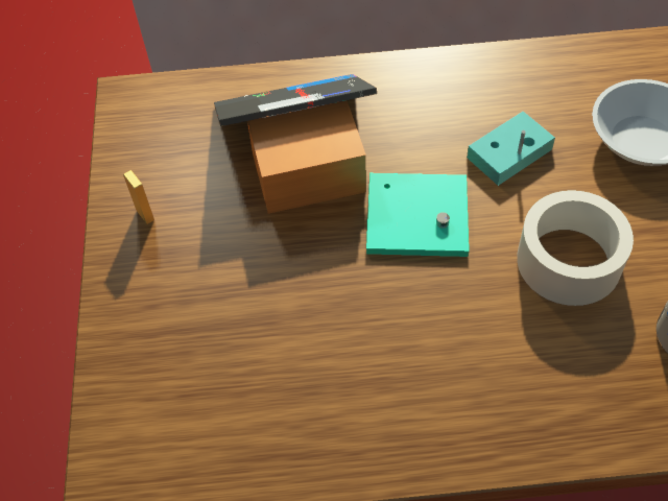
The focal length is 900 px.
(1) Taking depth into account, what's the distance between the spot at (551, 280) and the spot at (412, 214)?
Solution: 0.157 meters.
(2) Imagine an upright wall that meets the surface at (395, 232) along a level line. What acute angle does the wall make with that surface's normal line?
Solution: 0 degrees.
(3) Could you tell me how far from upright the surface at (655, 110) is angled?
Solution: 41 degrees.
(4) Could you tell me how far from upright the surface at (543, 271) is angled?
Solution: 1 degree.
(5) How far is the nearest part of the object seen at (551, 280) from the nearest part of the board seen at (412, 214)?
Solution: 0.047 meters.
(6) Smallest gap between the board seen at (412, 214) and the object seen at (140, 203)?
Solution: 0.219 meters.
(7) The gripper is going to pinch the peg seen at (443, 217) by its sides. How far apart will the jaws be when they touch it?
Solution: 0.013 meters.
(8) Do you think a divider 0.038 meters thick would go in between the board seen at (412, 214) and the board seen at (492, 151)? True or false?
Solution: False.
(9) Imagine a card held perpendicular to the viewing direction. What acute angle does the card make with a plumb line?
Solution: 56 degrees.
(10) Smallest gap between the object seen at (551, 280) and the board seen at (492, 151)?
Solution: 0.062 meters.
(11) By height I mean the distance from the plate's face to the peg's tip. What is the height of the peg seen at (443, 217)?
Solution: 0.009 meters.
